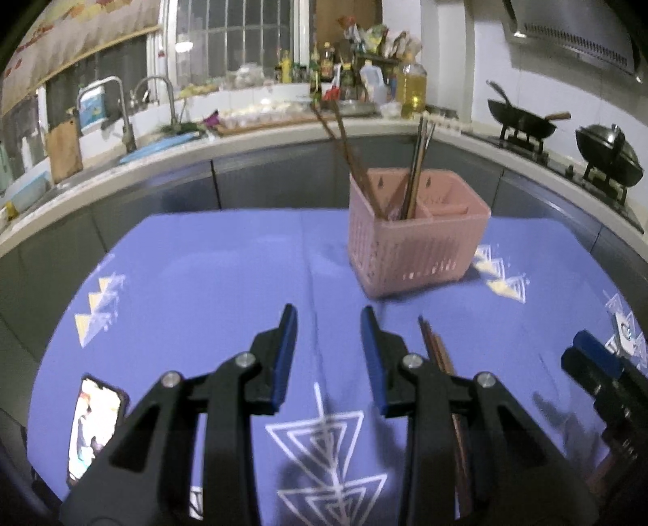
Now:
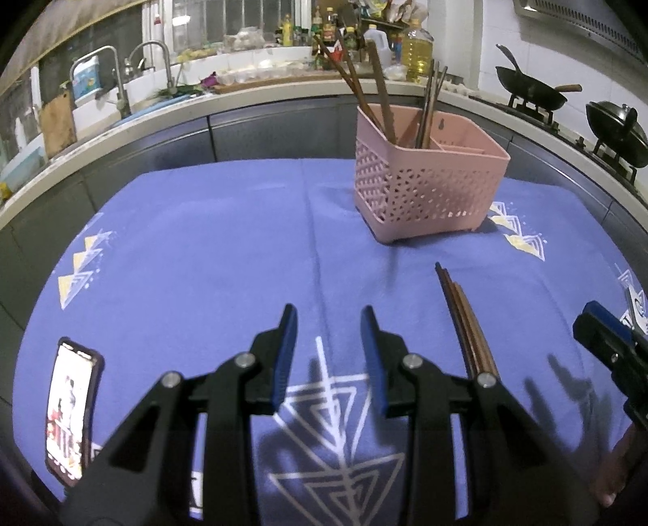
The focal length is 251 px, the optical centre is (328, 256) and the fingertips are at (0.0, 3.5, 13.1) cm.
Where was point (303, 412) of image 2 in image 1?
[301, 442]
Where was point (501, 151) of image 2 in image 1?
[483, 208]
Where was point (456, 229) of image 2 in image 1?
[441, 281]
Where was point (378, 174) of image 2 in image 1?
[367, 240]
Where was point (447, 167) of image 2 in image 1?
[429, 234]
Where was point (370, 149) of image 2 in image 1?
[360, 218]
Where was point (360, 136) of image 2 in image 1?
[352, 204]
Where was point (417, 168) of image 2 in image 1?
[401, 238]
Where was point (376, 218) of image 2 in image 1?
[366, 277]
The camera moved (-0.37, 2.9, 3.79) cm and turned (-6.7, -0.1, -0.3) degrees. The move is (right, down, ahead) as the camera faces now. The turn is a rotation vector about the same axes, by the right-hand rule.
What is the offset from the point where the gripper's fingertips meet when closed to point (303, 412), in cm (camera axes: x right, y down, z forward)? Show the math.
Match in image 1: (301, 442)
Lens distortion: too large to triangulate
Depth ≈ 13.9 cm
Right of the camera ≈ -1.6 cm
Down from the camera ≈ 10.1 cm
From the fingertips = (right, down, depth) − fingertips = (-1.6, 10.1, 13.9) − (0.0, 3.5, 13.1) = (-1.6, 6.6, 0.8) cm
Would the fingertips close on that exact spot? no
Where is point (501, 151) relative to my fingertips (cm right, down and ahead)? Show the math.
Match in image 1: (483, 208)
Lens distortion: too large to triangulate
Depth ≈ 22.0 cm
Right of the camera ≈ 20.0 cm
Down from the camera ≈ -12.1 cm
From the fingertips = (right, down, depth) − fingertips = (20.0, -12.1, 22.0) − (0.0, 3.5, 13.1) = (20.0, -15.6, 8.9) cm
Would the fingertips close on that exact spot? no
